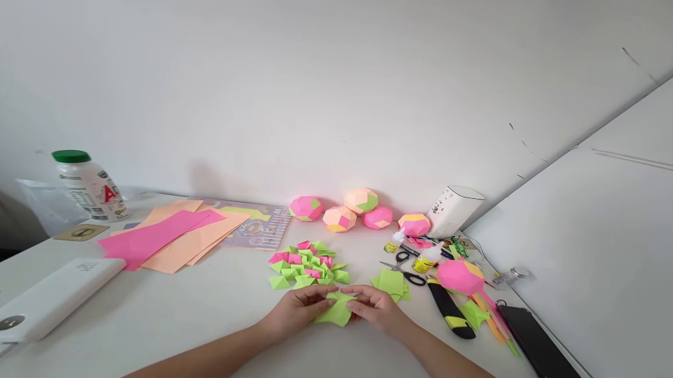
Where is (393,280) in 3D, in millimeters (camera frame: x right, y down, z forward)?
(127, 272, 435)

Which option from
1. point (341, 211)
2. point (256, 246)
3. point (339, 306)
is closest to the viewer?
point (339, 306)

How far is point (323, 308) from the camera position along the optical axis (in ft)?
1.044

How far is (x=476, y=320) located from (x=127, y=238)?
746 millimetres

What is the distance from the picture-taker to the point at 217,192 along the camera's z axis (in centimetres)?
66.0

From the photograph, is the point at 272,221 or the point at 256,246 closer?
the point at 256,246

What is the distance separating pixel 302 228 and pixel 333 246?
111 mm

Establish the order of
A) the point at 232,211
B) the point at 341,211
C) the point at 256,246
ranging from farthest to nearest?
the point at 232,211 → the point at 341,211 → the point at 256,246

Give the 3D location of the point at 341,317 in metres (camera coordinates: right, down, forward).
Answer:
(0.008, 0.284, 0.325)

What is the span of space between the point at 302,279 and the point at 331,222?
192 mm

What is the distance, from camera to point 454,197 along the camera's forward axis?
1.753ft

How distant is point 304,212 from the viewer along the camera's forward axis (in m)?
0.565

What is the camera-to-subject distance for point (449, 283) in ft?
1.303

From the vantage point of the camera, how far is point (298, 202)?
22.65 inches

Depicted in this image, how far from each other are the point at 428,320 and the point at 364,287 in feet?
0.517

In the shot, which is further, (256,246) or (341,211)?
(341,211)

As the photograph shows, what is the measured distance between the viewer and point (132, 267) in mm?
404

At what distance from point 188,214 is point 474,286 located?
69.8 cm

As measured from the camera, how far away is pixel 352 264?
467 mm

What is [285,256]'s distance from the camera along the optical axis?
0.457 meters

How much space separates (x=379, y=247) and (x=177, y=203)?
0.566 m

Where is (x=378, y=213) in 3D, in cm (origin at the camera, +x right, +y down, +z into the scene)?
(12.0, 9.5, 57.7)

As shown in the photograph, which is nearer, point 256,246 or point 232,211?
point 256,246
